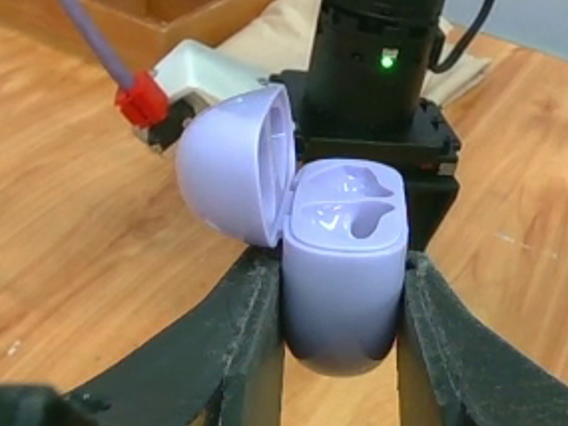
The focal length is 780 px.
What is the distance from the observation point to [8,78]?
0.590 m

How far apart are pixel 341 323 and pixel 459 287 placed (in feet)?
1.106

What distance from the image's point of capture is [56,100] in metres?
0.571

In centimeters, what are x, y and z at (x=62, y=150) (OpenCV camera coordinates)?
(-14.4, -4.2, 52.1)

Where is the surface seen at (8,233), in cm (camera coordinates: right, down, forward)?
(-15.5, 1.1, 45.4)

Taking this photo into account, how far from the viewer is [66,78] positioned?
1.958ft

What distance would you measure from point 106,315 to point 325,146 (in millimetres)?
147

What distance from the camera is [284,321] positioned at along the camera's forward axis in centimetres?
12.7

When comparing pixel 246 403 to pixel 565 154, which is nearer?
pixel 246 403

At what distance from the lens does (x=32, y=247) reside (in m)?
0.446

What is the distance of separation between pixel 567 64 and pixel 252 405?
67.1cm

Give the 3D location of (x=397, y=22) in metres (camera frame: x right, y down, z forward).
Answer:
(0.049, -0.083, 0.331)

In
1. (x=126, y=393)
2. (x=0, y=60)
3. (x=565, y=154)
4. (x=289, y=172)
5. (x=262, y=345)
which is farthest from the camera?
(x=0, y=60)

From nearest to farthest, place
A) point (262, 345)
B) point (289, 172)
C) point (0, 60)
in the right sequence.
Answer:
point (262, 345), point (289, 172), point (0, 60)

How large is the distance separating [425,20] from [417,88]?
0.036 metres

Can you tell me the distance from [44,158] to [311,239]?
0.426 m

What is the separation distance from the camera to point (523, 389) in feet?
0.263

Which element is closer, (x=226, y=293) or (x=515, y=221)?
(x=226, y=293)

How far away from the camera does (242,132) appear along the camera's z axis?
0.123 m

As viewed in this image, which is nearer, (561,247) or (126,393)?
(126,393)

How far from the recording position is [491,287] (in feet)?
1.463

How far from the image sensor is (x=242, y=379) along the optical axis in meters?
0.089

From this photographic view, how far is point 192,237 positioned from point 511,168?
23.7 cm
